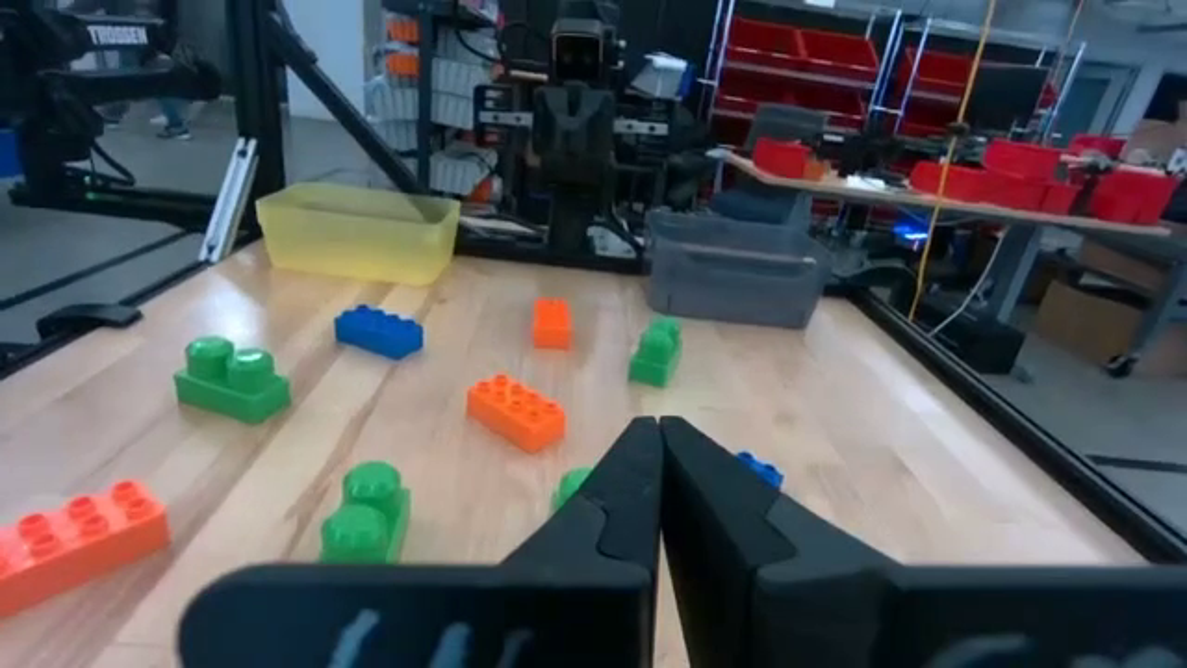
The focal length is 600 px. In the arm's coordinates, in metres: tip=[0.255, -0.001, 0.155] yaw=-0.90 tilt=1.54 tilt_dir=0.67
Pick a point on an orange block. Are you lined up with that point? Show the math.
Orange block: pixel (71, 544)
Spot straight below the gripper: below the image
Error right in the image ~ -0.212 m
Error up in the image ~ 0.101 m
Image right, in the arm's axes = (cos(yaw), sin(yaw)) = (cos(-0.90), sin(-0.90)) = (0.622, -0.783)
Image up, in the arm's axes = (-sin(yaw), cos(yaw)) = (0.783, 0.622)
Move = error right * image right + error up * image up = -0.212 * (0.622, -0.783) + 0.101 * (0.783, 0.622) = (-0.053, 0.229) m
New position = tip + move = (0.255, -0.001) + (-0.053, 0.229) = (0.202, 0.228) m
Length of the move = sqrt((-0.053)**2 + 0.229**2) = 0.235 m
Lined up (within 0.02 m)? 0.235 >= 0.02, so no
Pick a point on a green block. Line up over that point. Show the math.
Green block: pixel (229, 383)
Spot straight below the gripper: below the image
Error right in the image ~ -0.219 m
Error up in the image ~ 0.230 m
Image right, in the arm's axes = (cos(yaw), sin(yaw)) = (cos(-0.90), sin(-0.90)) = (0.622, -0.783)
Image up, in the arm's axes = (-sin(yaw), cos(yaw)) = (0.783, 0.622)
Move = error right * image right + error up * image up = -0.219 * (0.622, -0.783) + 0.230 * (0.783, 0.622) = (0.044, 0.315) m
New position = tip + move = (0.255, -0.001) + (0.044, 0.315) = (0.299, 0.314) m
Length of the move = sqrt(0.044**2 + 0.315**2) = 0.318 m
Lined up before moving (within 0.02 m)? 0.318 >= 0.02, so no
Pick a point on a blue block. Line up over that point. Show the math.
Blue block: pixel (368, 327)
Spot straight below the gripper: below the image
Error right in the image ~ -0.173 m
Error up in the image ~ 0.339 m
Image right, in the arm's axes = (cos(yaw), sin(yaw)) = (cos(-0.90), sin(-0.90)) = (0.622, -0.783)
Image up, in the arm's axes = (-sin(yaw), cos(yaw)) = (0.783, 0.622)
Move = error right * image right + error up * image up = -0.173 * (0.622, -0.783) + 0.339 * (0.783, 0.622) = (0.158, 0.346) m
New position = tip + move = (0.255, -0.001) + (0.158, 0.346) = (0.413, 0.345) m
Length of the move = sqrt(0.158**2 + 0.346**2) = 0.380 m
Lined up before moving (within 0.02 m)? 0.380 >= 0.02, so no
